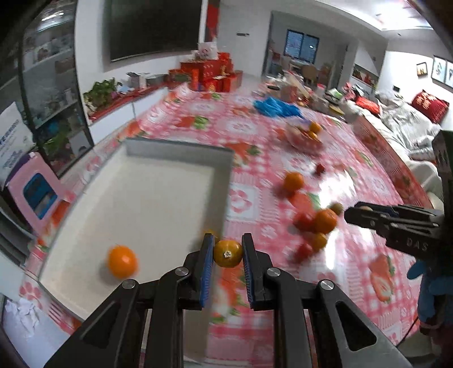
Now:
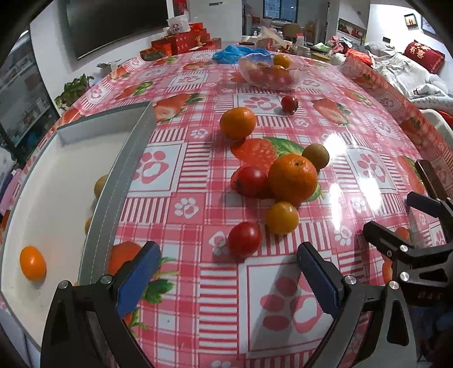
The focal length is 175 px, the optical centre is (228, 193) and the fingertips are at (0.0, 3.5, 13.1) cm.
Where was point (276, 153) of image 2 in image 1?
[313, 204]
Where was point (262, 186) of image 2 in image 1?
[310, 224]
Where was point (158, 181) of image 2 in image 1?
[246, 212]
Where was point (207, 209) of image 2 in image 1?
[281, 234]
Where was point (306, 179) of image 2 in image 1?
[333, 223]
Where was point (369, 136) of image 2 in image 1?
[367, 195]
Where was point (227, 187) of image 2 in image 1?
[289, 223]
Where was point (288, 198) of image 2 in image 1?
[323, 232]
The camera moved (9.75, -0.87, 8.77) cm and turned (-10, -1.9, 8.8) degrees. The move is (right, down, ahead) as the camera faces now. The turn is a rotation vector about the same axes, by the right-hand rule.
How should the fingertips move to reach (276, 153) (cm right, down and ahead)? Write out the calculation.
In image 1: (313, 204)
Lens distortion: too large to triangulate
Depth ≈ 16.9 cm
Right of the camera ≈ 4.8 cm
Down from the camera ≈ -4.1 cm
From the fingertips = (right, down, depth) - fingertips = (4.8, -4.1, 16.9) - (0.0, 3.5, 13.1) = (4.8, -7.6, 3.8) cm
Would closing now pinch that exact spot? no
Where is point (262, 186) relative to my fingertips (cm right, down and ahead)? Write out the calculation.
In image 1: (310, 224)
Lens distortion: too large to triangulate
Depth ≈ 13.1 cm
Right of the camera = (x - centre x) · depth / focal length = (262 - 228) · 13.1 / 175 = 2.5 cm
Down from the camera = (y - centre y) · depth / focal length = (186 - 193) · 13.1 / 175 = -0.5 cm
From the fingertips = (right, down, depth) - fingertips = (2.5, -0.5, 13.1) - (0.0, 3.5, 13.1) = (2.5, -4.0, 0.0) cm
Would closing now pinch that exact spot? no
